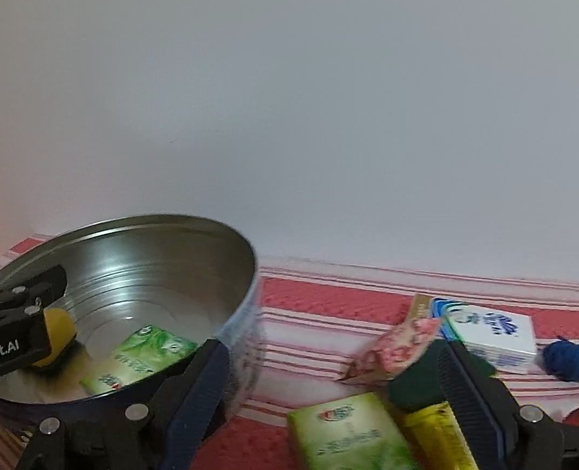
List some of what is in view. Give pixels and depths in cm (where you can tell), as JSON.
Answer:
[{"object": "green tissue pack", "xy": [361, 462]}, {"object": "pink floral pack", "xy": [396, 347]}, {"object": "yellow packet", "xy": [457, 462], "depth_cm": 11.5}, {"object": "striped tablecloth", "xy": [317, 294], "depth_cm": 33.8}, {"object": "blue-and-white pack", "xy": [488, 332], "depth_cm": 21.5}]

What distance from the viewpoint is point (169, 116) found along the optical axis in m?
0.352

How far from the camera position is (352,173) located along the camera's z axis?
33.2 cm

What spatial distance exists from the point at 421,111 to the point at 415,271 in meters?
0.185

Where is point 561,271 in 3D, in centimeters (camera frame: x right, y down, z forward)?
(33.8, 4.0, 31.4)

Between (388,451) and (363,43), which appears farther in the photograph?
(363,43)

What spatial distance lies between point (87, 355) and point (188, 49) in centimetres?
32.3

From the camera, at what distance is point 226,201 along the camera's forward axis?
374 mm

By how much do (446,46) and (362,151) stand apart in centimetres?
13.9

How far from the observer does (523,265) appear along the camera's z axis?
0.328 meters

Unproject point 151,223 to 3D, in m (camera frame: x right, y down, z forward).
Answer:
(-0.140, -0.013, 0.318)

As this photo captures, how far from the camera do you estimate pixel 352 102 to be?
302mm

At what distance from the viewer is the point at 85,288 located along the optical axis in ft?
0.978

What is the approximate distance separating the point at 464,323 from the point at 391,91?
8.74 inches

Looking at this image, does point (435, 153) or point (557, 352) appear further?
point (435, 153)

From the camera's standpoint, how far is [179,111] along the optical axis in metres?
0.346

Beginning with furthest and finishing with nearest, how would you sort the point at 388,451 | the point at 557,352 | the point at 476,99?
the point at 476,99 > the point at 557,352 > the point at 388,451

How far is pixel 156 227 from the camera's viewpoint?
0.318 m
